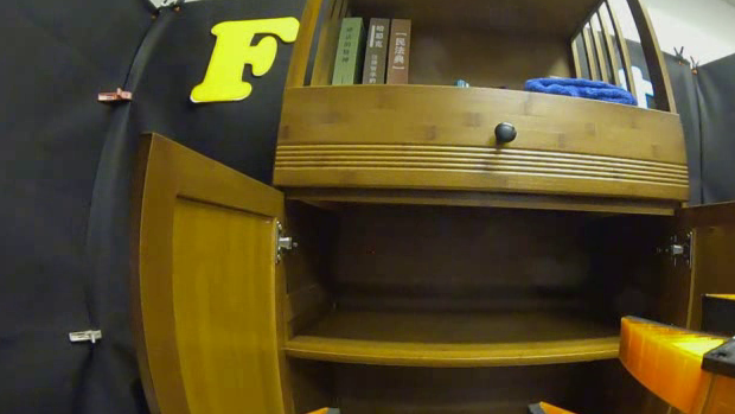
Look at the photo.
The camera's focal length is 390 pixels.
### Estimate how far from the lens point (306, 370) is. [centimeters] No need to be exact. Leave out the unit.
56

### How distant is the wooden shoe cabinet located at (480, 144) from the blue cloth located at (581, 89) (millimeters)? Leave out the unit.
248

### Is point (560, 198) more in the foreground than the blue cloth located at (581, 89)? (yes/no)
Yes.

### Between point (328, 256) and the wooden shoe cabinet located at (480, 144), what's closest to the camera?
wooden shoe cabinet located at (480, 144)

